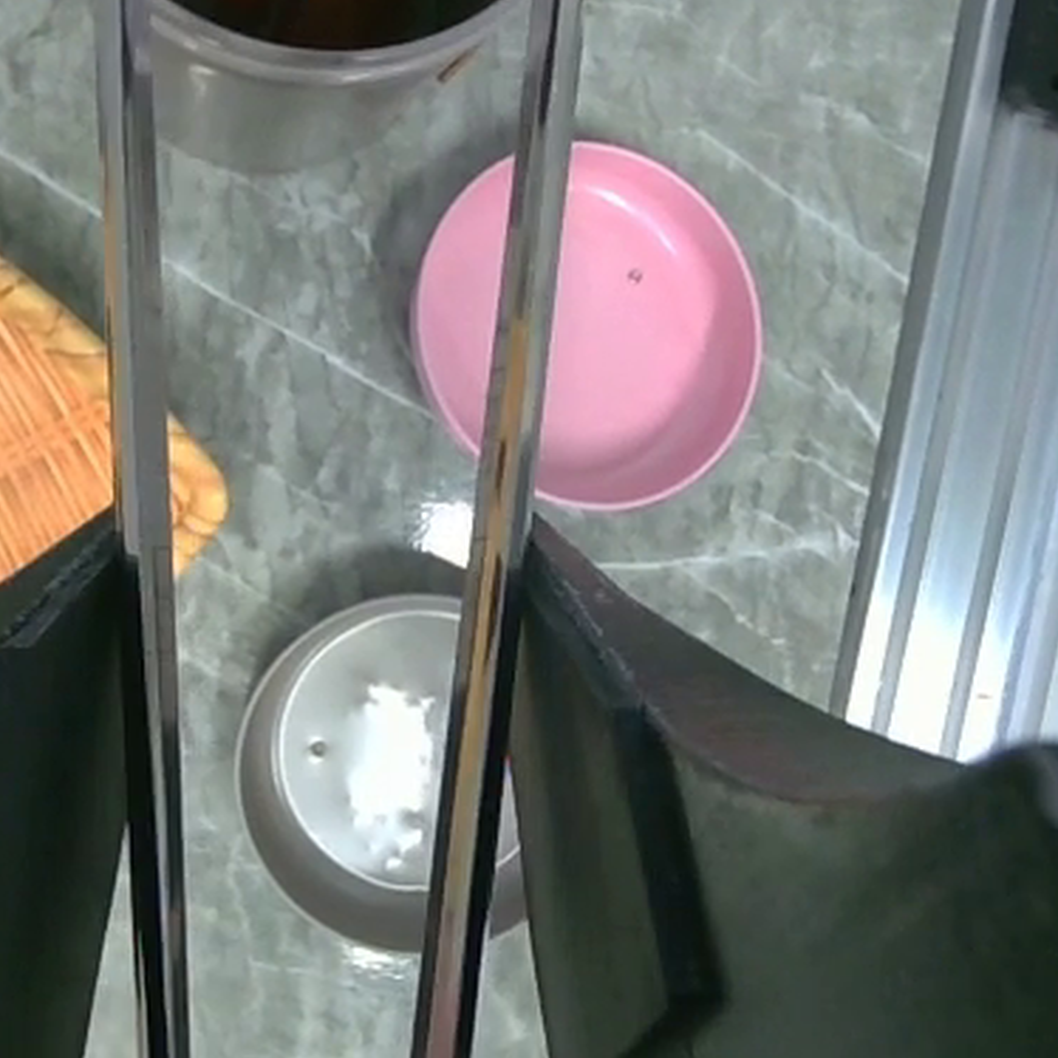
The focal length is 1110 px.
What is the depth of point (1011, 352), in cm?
38.9
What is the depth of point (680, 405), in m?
0.358
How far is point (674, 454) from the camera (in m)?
0.344
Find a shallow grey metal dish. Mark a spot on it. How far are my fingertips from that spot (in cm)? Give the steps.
Where the fingertips would meet: at (328, 526), depth ≈ 14.9 cm
Shallow grey metal dish: at (340, 739), depth ≈ 35.7 cm
Forward = object depth - fingertip depth = 35.7 - 14.9 = 20.8 cm
Right of the fingertips ≈ -0.4 cm
Down from the fingertips ≈ 9.3 cm
Total distance = √(forward² + right² + down²) = √(20.8² + (-0.4)² + 9.3²) = 22.8 cm
